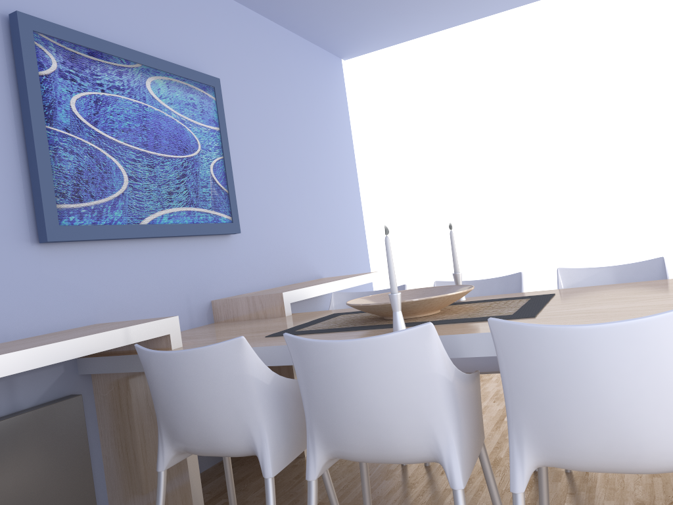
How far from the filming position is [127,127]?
2.69 m

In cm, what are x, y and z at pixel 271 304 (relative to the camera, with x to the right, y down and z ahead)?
(-34, 26, 299)

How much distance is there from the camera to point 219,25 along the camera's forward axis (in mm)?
3550

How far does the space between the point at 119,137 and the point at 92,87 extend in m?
0.24

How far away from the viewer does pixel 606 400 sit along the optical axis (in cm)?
124

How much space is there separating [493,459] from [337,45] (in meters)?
3.49

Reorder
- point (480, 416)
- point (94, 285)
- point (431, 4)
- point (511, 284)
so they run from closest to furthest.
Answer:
point (480, 416), point (94, 285), point (511, 284), point (431, 4)

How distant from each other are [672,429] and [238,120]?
9.75 ft

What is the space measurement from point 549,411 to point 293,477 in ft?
5.50

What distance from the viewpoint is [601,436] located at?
1272 mm

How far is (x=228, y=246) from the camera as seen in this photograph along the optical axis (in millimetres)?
3359

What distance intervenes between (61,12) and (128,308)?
4.34 ft

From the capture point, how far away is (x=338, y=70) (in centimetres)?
503

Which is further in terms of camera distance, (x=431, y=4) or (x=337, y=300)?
(x=431, y=4)

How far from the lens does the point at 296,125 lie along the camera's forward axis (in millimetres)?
4253

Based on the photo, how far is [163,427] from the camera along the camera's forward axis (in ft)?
6.21

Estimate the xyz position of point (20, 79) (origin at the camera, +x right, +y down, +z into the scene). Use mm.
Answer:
(-1229, -670, 2264)

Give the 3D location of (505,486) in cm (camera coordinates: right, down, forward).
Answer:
(66, 92, 228)

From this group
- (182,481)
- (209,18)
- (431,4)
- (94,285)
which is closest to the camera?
(182,481)

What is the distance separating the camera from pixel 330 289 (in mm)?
3423

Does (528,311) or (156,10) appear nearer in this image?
(528,311)

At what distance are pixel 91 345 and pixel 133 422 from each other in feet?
1.88

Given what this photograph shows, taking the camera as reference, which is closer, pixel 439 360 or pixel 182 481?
pixel 439 360
